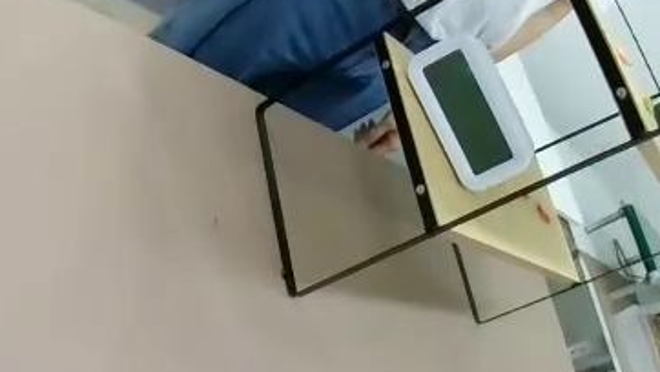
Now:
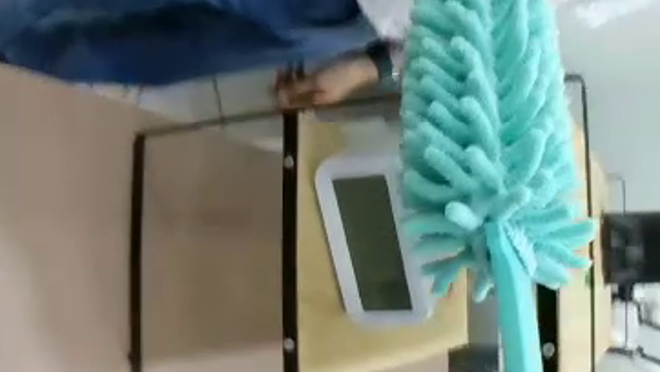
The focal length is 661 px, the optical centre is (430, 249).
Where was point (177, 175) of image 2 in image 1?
[294, 148]
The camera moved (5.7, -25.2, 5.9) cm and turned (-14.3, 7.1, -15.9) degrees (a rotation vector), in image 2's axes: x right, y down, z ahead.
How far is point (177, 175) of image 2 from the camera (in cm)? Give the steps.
Match in image 1: (294, 148)
Lens distortion: too large to triangulate
Estimated depth: about 55.7 cm
